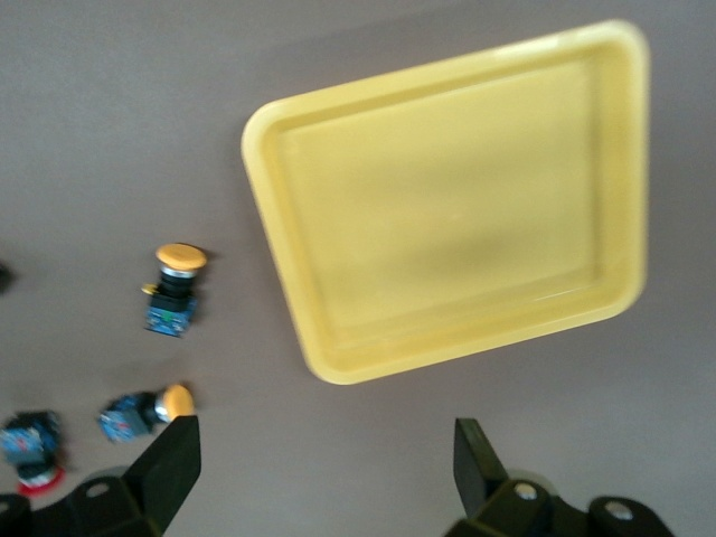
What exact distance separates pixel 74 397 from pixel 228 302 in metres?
0.19

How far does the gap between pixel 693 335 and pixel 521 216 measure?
10.18 inches

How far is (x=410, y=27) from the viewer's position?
345 mm

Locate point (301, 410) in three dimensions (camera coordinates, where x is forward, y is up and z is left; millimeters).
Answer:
(462, -149, 63)

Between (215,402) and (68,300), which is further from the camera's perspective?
(215,402)

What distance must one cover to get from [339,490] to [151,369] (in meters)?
0.26

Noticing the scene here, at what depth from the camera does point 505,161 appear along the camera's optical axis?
0.39 m

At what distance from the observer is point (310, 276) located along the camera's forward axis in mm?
406

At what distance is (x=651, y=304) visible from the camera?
459 millimetres

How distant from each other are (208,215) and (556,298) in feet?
1.15

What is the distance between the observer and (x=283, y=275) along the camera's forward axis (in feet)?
1.24

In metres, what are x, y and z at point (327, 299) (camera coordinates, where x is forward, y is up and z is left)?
(0.420, -0.028, 0.032)

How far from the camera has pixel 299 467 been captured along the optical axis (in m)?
0.49

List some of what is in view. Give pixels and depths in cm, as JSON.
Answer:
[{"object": "yellow tray", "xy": [267, 201], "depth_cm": 35.3}]

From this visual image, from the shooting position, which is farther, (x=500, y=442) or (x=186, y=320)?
(x=500, y=442)

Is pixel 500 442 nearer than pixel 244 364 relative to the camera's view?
No

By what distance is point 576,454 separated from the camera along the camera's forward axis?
1.715 ft

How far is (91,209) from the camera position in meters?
0.37
